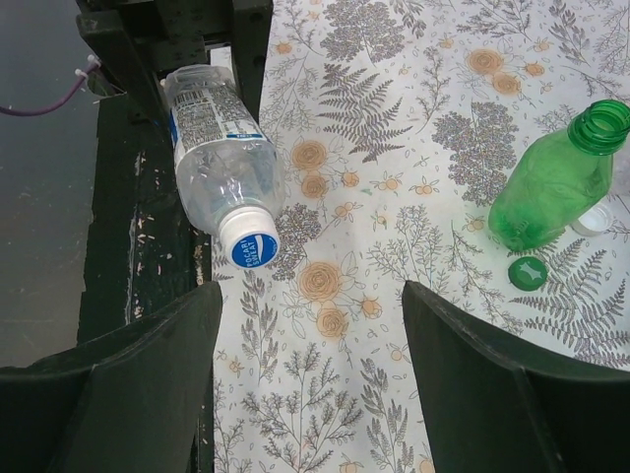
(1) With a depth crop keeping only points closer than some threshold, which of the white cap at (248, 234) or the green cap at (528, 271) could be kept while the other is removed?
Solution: The white cap.
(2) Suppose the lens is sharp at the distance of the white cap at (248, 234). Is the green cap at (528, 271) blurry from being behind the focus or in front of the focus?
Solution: Behind the focus.
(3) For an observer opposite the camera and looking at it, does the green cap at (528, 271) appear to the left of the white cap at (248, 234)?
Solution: Yes.
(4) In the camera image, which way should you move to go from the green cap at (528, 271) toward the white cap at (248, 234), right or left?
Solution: Left.
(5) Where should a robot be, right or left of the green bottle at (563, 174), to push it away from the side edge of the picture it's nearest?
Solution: Right.
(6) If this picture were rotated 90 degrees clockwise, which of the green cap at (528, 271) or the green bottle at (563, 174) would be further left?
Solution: The green cap.
